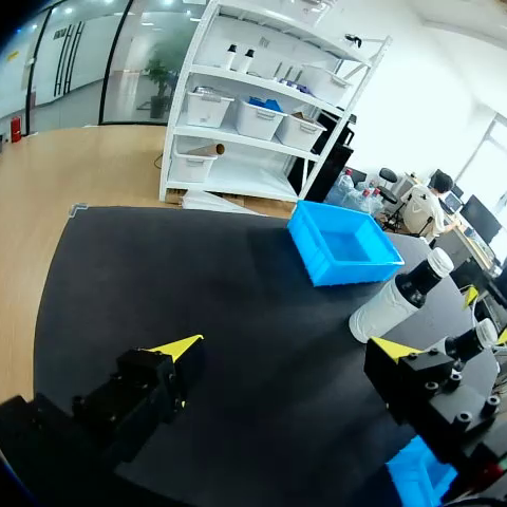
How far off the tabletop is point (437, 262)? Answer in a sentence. Point (437, 262) is 185 millimetres above the tabletop.
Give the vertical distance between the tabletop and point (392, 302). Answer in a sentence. Measured up from the tabletop, point (392, 302) is at 101 millimetres.
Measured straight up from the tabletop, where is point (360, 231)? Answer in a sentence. Relative to the tabletop, the height of point (360, 231) is 29 millimetres.
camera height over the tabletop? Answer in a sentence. The camera is 276 millimetres above the tabletop.
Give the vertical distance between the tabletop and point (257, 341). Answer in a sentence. Measured up from the tabletop, point (257, 341) is at 0 millimetres.
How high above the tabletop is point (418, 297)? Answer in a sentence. Measured up from the tabletop, point (418, 297) is at 131 millimetres.
